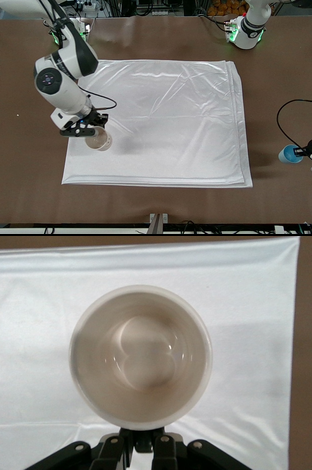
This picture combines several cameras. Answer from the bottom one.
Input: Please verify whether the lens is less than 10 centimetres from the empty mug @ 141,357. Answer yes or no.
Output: No.
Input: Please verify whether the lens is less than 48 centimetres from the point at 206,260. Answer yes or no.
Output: Yes.
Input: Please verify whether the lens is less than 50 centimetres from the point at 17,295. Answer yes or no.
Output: Yes.
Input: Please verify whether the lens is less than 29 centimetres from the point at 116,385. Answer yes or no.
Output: Yes.
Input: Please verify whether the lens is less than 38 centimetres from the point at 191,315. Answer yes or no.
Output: Yes.
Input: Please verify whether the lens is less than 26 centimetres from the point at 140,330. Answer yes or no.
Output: Yes.
